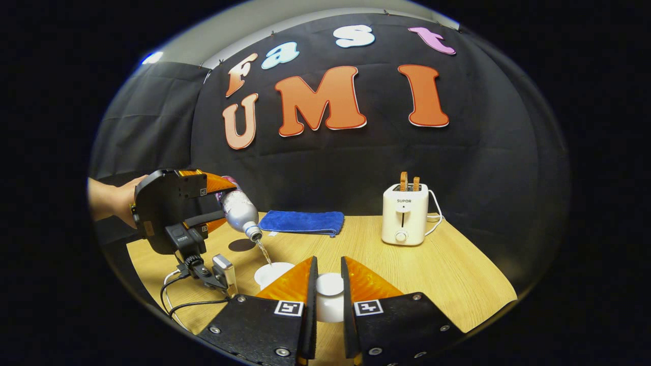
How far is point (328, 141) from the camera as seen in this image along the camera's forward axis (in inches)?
22.04

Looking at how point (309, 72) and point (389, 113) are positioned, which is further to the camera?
point (309, 72)

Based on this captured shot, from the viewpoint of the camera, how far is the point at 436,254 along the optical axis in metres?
0.28

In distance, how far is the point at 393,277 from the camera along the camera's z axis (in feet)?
0.82

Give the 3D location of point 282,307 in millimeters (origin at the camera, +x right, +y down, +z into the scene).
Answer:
(-23, 72, 61)

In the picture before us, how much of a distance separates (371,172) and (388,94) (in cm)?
32.3

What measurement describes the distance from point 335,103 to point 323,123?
98mm

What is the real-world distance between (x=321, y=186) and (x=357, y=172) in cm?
15.1

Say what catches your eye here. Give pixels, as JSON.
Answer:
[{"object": "lid", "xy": [329, 283]}]

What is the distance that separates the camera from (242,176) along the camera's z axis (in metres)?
0.74

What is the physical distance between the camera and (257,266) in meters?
0.32

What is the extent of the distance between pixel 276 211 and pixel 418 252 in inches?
22.86

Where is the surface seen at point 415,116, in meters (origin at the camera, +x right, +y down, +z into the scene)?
(0.295, -0.267, 0.427)

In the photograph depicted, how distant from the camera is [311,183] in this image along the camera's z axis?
2.070 feet

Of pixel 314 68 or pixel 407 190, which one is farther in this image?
pixel 314 68

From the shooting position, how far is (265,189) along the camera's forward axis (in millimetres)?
712

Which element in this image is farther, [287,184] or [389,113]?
[287,184]

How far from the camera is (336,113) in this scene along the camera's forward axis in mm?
514
